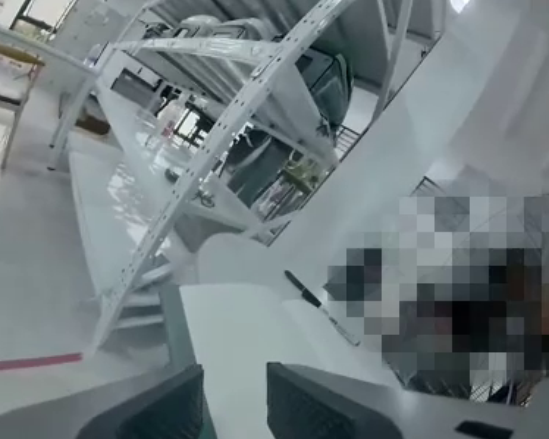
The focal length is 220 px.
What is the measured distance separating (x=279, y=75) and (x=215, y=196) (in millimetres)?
496

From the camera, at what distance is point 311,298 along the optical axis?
0.40 m

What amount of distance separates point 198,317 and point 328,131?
646 millimetres

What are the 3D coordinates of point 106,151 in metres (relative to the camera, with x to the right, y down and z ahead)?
(-1.384, -0.629, 1.548)

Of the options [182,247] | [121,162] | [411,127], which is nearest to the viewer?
[411,127]

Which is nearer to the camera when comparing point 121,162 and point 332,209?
point 332,209

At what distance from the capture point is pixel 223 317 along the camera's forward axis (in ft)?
0.59

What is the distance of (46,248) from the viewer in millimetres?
661

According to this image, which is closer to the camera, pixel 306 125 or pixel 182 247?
pixel 306 125

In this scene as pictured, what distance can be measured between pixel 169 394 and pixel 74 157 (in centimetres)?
172.4

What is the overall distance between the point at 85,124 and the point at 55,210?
2.17m

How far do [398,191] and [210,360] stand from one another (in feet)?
2.47

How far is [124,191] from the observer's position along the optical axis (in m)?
1.21

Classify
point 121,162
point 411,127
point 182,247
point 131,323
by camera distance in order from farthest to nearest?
point 121,162, point 182,247, point 411,127, point 131,323

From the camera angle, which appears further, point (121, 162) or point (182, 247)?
point (121, 162)

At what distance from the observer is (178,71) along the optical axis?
114.5cm

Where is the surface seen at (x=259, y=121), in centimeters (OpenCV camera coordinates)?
(-7.0, -52.4, 115.7)

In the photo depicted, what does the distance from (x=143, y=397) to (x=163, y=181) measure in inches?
23.05

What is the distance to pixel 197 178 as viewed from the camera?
1.519 feet

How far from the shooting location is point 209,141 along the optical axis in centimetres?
45.8

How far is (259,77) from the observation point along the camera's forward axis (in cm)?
43.9

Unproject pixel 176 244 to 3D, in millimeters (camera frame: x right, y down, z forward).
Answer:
(-593, 144, 1261)

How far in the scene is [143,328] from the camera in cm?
71.8
